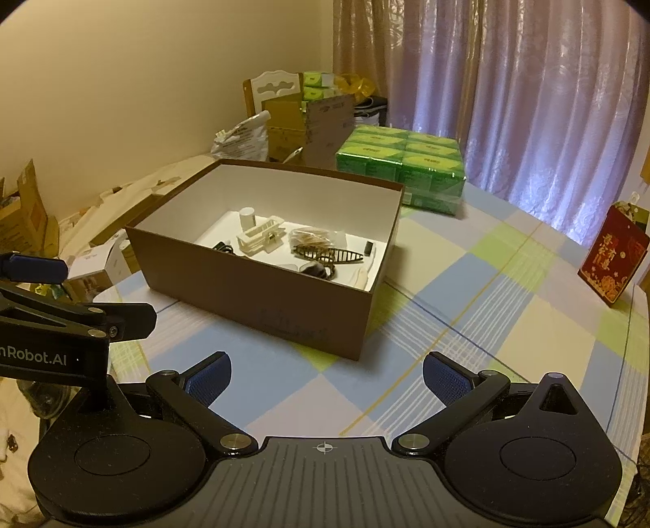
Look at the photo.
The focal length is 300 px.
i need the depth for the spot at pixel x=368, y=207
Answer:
47.5 centimeters
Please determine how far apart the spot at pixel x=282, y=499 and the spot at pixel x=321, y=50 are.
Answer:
231.9 centimeters
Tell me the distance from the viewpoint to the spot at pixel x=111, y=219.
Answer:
111.8 centimeters
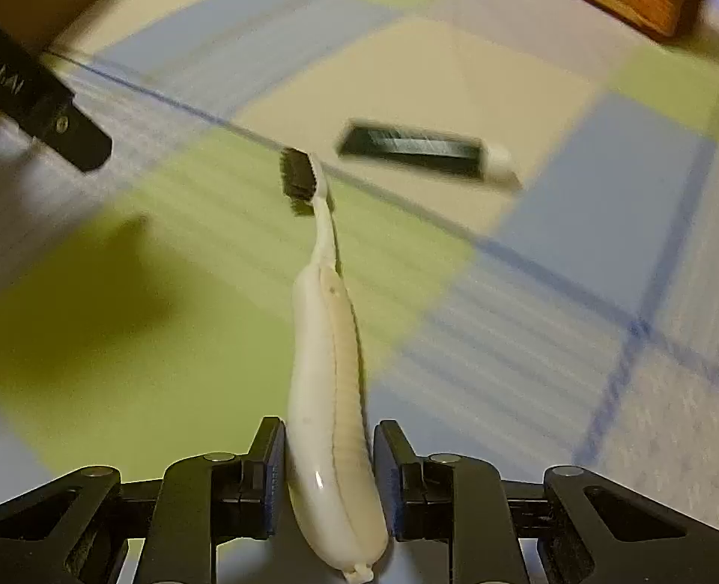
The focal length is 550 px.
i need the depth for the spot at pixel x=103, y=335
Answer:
19.1 centimeters
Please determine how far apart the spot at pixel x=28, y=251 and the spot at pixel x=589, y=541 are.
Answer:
23.6 centimeters
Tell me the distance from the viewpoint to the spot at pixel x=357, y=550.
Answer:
11.8 centimeters
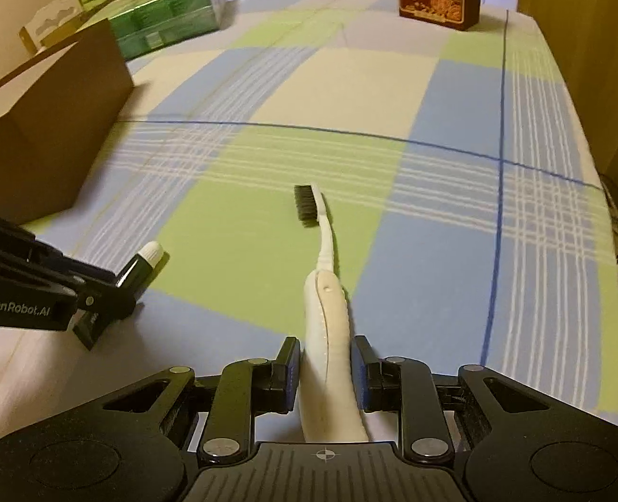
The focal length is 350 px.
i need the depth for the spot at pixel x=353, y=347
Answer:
12.4 centimeters
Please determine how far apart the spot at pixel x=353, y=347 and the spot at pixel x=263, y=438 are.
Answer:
7.1 centimeters
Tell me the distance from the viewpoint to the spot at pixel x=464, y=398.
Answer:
7.8 centimeters
